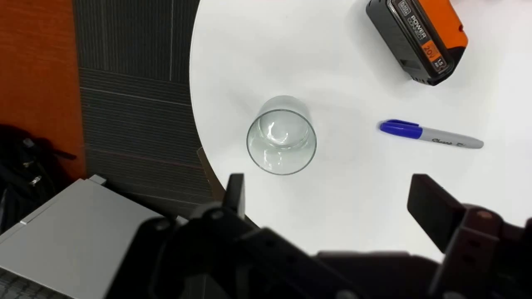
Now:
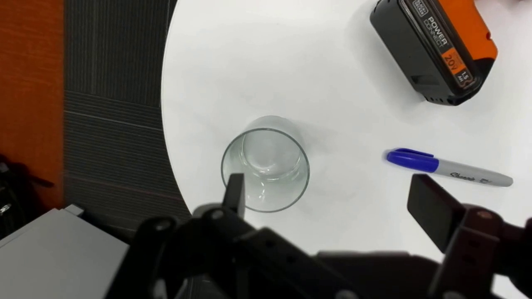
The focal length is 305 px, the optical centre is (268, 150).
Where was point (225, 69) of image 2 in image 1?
[244, 58]
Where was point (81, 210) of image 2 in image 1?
[104, 179]
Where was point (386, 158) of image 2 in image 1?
[379, 127]
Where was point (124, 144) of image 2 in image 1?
[139, 117]
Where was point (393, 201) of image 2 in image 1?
[385, 163]
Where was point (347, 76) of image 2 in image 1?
[346, 60]
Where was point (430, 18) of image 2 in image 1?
[413, 16]
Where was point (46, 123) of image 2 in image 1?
[64, 99]
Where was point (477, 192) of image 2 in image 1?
[454, 154]
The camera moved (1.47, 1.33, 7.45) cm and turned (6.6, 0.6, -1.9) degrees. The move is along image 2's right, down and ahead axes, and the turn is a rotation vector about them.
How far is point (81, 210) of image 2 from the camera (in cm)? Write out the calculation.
In image 1: (104, 179)
Lens distortion: small
Corrected for the turn = (104, 179) rotated by (-6.6, -0.6, 1.9) degrees = (96, 210)
Shift in x = 96 - 81 = 15 px
Pixels from centre = 96 - 268 = -172 px
Depth = (focal length × move right - pixels from centre × move ahead) / shift = (305 × 1.47 - (-172) × 7.45) / 15 = (448.35 - (-1281.4)) / 15 = 1729.75 / 15 = 115.3 cm
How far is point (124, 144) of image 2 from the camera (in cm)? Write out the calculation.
In image 1: (139, 117)
Lens distortion: small
Corrected for the turn = (139, 117) rotated by (-6.6, -0.6, 1.9) degrees = (137, 148)
Shift in x = 137 - 124 = 13 px
Pixels from centre = 137 - 268 = -131 px
Depth = (focal length × move right - pixels from centre × move ahead) / shift = (305 × 1.47 - (-131) × 7.45) / 13 = (448.35 - (-975.95)) / 13 = 1424.3 / 13 = 109.6 cm
